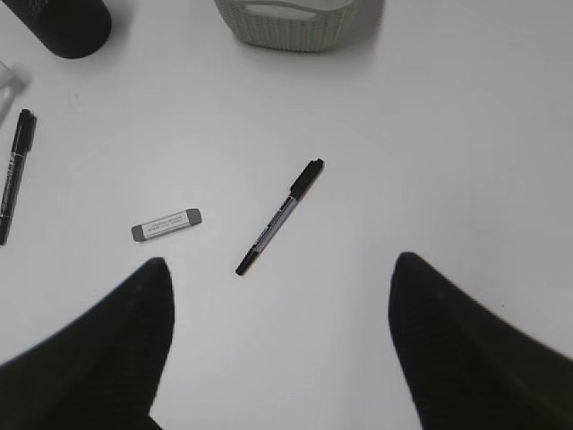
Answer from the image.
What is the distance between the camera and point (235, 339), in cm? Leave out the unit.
40.5
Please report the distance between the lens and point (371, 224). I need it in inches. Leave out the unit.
16.8
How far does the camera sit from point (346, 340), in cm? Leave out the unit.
40.2
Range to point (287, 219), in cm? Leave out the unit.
43.0
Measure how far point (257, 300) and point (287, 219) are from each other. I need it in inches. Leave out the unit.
3.2
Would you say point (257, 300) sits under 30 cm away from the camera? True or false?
false
